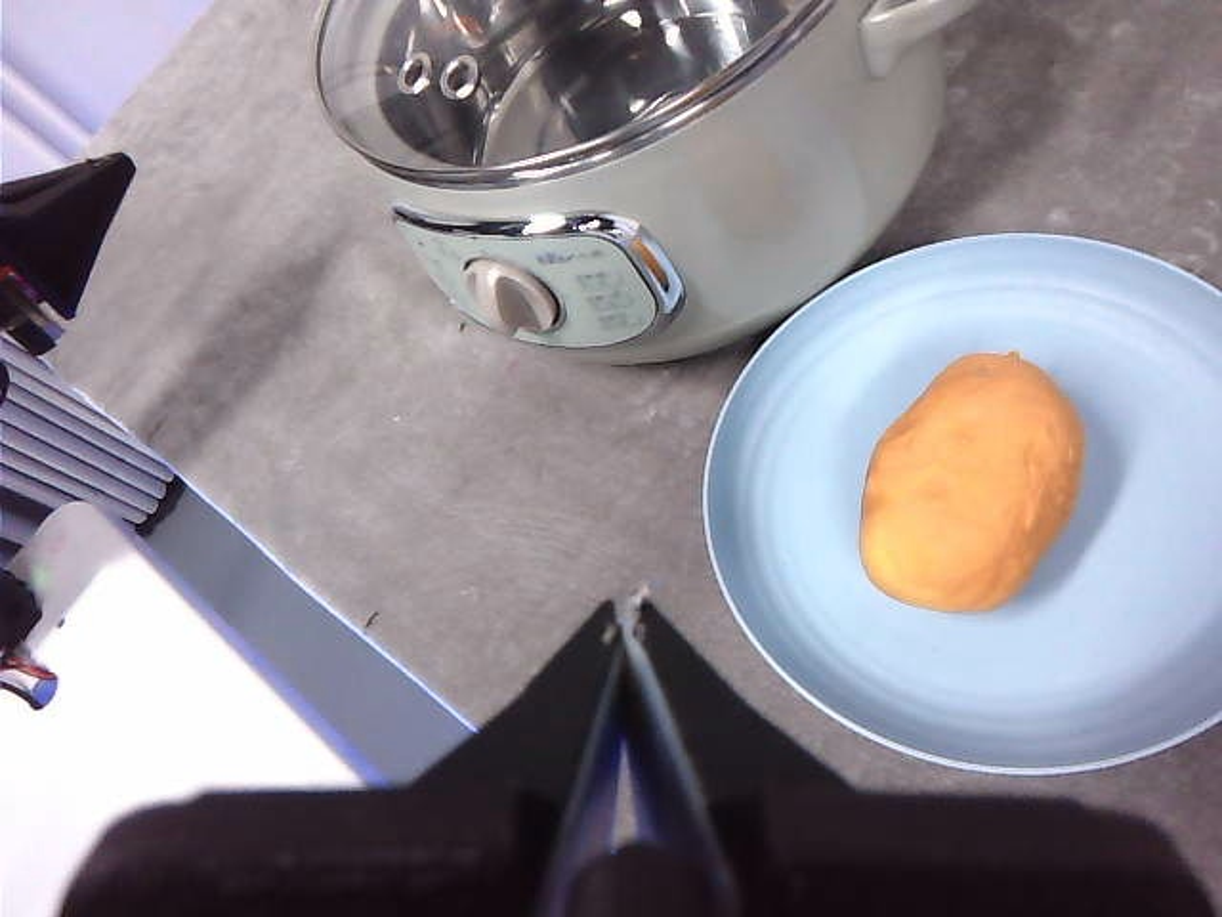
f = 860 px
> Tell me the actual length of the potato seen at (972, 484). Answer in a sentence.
At its longest, the potato seen at (972, 484) measures roughly 8.7 cm.
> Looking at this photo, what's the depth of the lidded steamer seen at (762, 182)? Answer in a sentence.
The z-distance from the camera to the lidded steamer seen at (762, 182) is 29.9 cm.
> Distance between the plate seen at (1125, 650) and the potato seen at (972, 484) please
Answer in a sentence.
The actual distance between the plate seen at (1125, 650) and the potato seen at (972, 484) is close to 7.6 cm.
